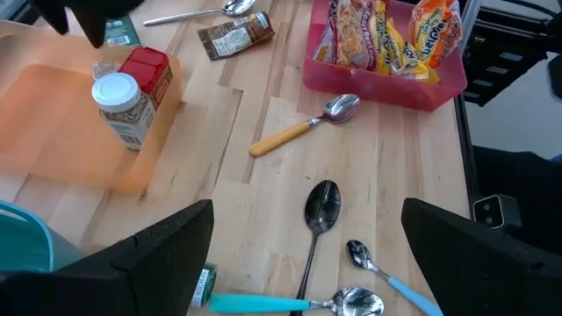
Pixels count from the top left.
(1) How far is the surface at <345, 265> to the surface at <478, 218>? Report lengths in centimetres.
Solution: 20.0
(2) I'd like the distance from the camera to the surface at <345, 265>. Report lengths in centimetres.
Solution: 35.3
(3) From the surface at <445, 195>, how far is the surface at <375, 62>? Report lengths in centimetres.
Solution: 22.4
